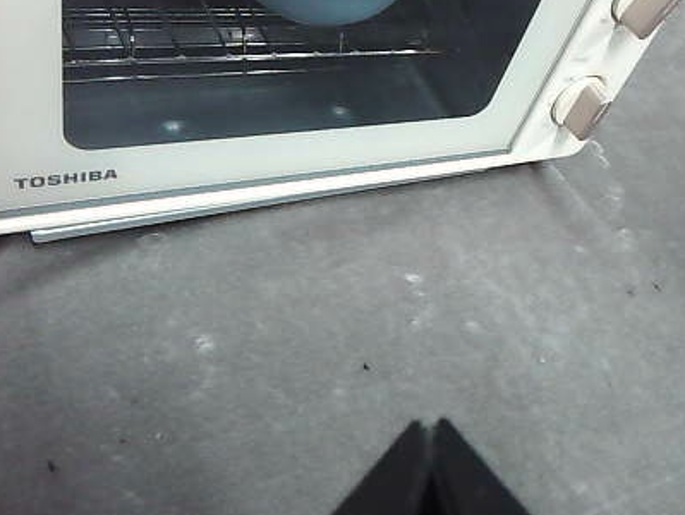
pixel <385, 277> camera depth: 444 mm
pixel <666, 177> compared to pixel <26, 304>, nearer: pixel <26, 304>
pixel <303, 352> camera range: 398 mm
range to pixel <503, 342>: 435 mm
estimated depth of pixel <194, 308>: 400 mm
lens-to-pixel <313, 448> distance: 366 mm
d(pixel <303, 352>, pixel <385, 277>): 73 mm
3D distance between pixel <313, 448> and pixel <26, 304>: 147 mm
